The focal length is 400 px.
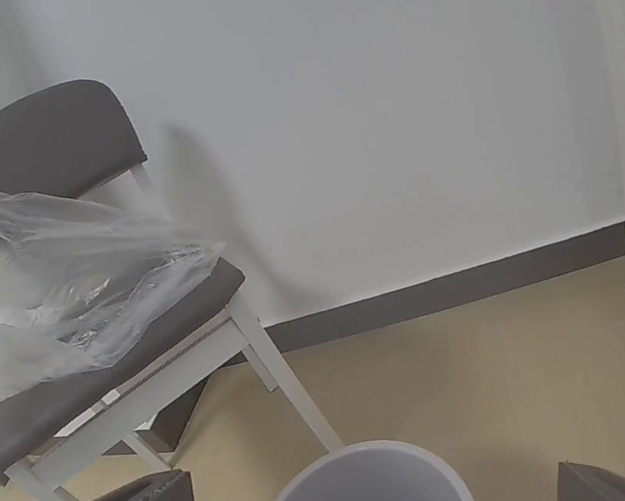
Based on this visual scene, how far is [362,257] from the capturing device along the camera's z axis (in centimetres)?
89.4

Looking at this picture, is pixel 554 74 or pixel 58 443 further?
pixel 554 74

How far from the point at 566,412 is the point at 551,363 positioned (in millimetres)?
115

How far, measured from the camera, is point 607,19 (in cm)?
38.3

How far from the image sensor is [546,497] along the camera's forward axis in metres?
0.45

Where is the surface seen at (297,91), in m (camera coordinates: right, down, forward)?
(-0.034, -0.303, 0.743)

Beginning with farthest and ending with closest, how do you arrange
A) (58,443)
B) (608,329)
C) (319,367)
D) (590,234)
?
(319,367) → (590,234) → (608,329) → (58,443)

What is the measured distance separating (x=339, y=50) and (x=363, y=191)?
0.28 m

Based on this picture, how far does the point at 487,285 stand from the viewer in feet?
2.83

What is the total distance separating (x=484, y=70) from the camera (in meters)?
0.66

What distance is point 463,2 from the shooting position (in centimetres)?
61.0

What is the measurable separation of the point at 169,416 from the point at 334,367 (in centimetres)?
43.3

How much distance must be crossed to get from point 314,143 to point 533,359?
597 mm

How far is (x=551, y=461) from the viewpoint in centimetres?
48.4

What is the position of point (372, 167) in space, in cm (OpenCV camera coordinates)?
(11.9, -16.7, 78.8)

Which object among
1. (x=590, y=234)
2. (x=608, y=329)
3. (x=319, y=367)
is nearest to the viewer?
(x=608, y=329)

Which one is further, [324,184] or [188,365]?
[324,184]

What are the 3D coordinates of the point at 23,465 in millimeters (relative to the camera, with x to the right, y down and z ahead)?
(-337, 234, 372)

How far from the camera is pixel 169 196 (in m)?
0.90

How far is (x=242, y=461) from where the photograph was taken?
30.90 inches

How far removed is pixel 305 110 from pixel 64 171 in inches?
17.93

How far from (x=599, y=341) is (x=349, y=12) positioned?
0.76 meters

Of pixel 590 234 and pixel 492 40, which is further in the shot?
pixel 590 234
